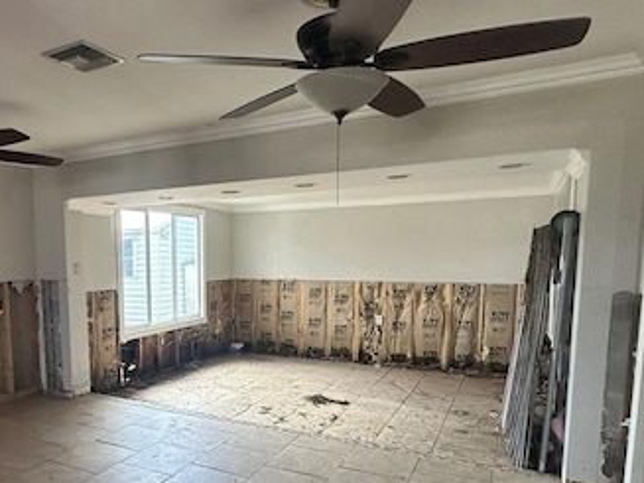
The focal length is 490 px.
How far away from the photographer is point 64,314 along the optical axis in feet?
16.0

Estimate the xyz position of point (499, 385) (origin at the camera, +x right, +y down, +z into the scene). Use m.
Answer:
(2.08, 1.84, 6.58)

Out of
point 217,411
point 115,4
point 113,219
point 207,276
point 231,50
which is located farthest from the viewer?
point 207,276

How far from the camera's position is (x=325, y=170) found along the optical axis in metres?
3.95

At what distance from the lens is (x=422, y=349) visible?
24.6 ft

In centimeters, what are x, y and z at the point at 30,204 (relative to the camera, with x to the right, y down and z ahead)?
(-323, -43, 498)

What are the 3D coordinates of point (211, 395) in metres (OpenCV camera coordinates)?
(-1.29, 1.80, 5.41)

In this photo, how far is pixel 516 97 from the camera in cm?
363

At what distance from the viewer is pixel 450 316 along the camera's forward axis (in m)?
7.44

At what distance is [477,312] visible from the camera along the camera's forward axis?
24.2 ft

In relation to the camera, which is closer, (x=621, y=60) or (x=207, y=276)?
(x=621, y=60)

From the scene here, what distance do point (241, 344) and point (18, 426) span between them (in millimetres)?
4565

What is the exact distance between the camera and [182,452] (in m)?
3.58

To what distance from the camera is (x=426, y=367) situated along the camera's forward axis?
7357mm

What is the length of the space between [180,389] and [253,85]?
3.84m

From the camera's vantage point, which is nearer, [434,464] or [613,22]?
[613,22]

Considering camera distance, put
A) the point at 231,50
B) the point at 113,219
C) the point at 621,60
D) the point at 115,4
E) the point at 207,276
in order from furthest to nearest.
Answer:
the point at 207,276, the point at 113,219, the point at 621,60, the point at 231,50, the point at 115,4

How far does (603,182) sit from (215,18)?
8.22 feet

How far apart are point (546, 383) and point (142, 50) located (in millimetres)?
3585

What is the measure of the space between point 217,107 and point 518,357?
3.06 meters

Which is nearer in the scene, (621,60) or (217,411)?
(621,60)

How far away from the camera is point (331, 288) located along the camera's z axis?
7.94 m

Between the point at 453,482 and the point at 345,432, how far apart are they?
1125 mm
